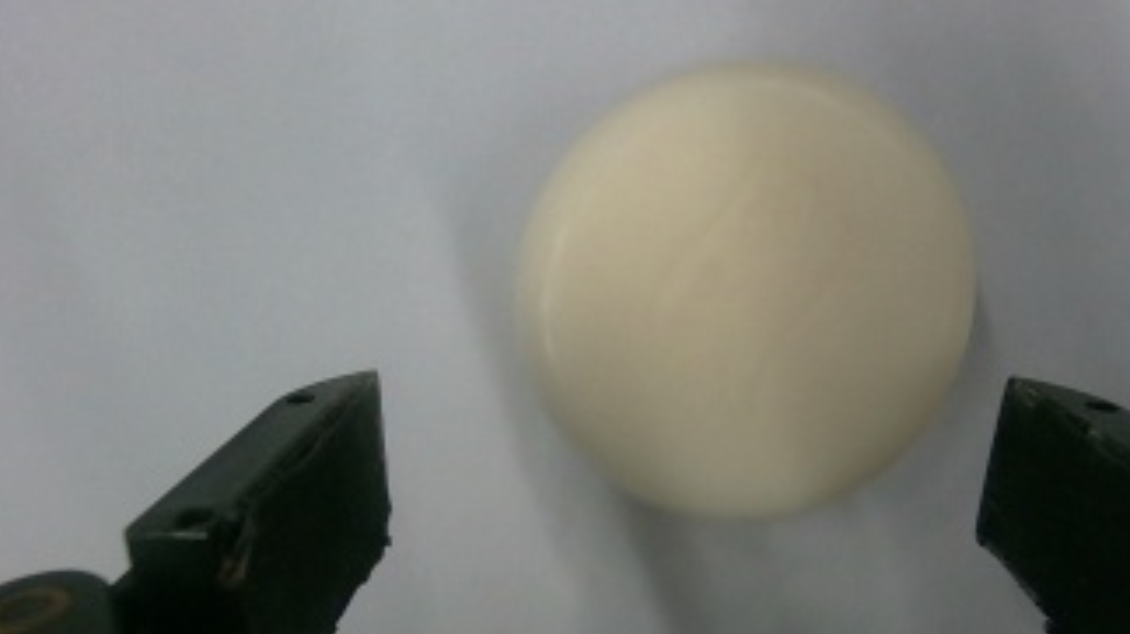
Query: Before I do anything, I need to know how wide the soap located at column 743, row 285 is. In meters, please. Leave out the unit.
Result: 0.062
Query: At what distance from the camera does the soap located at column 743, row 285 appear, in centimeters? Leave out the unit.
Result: 10.3
